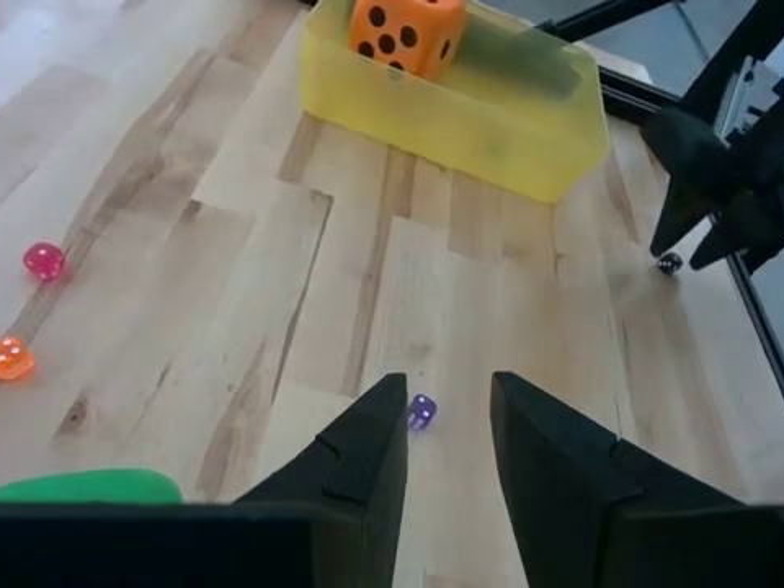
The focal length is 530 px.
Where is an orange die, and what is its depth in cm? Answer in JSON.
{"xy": [405, 31], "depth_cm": 44.8}
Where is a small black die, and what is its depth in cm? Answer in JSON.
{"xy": [670, 262], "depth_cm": 44.9}
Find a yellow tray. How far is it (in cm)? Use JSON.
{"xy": [503, 121], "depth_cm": 40.2}
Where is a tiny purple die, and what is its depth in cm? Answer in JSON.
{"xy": [423, 407], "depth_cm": 28.5}
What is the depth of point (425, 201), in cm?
41.0
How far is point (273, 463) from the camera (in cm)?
25.5
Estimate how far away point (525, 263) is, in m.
0.401
